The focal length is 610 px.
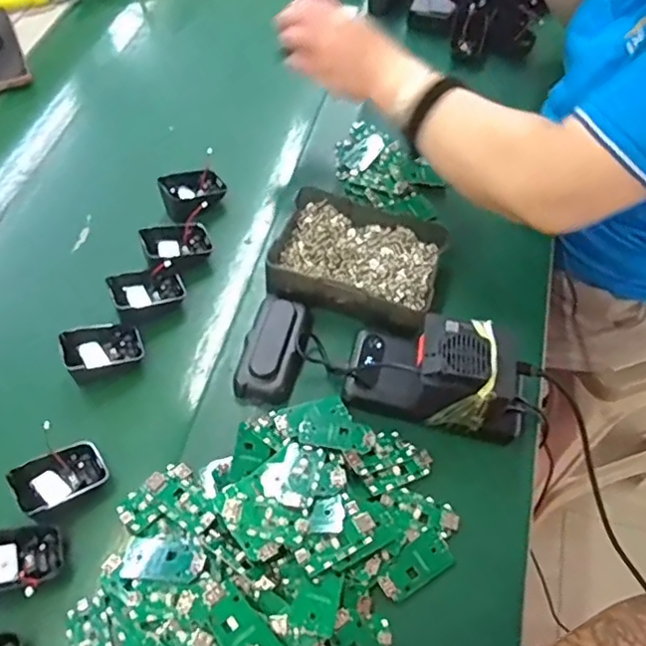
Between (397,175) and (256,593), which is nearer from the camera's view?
(256,593)

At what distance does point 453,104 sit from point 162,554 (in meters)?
0.471

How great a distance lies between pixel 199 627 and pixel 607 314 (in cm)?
60.3

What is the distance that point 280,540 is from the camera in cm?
44.4

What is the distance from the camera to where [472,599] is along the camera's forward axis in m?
0.462

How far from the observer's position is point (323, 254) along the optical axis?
0.624m

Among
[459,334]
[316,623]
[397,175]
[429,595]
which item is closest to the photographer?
[316,623]

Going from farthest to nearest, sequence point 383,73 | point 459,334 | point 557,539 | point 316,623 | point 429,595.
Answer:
point 557,539, point 383,73, point 459,334, point 429,595, point 316,623

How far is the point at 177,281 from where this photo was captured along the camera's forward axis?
0.602 m

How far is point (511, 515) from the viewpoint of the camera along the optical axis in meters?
0.500

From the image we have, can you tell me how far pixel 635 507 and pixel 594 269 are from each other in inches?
29.66

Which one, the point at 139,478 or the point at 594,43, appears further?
the point at 594,43

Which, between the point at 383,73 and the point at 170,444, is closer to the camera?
the point at 170,444

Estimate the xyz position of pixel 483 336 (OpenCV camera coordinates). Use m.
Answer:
(0.133, 0.013, 0.507)

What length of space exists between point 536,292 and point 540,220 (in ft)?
0.371

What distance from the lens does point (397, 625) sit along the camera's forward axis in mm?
442

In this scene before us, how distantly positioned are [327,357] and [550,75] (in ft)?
1.906

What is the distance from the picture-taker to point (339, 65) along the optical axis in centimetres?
63.0

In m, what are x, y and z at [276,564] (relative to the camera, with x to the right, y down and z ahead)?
(-0.036, 0.184, 0.448)

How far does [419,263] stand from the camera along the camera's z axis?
60.5 cm

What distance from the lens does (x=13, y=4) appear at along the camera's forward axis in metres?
0.888

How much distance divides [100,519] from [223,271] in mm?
280

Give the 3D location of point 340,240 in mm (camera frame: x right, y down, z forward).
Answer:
(18, -83, 628)
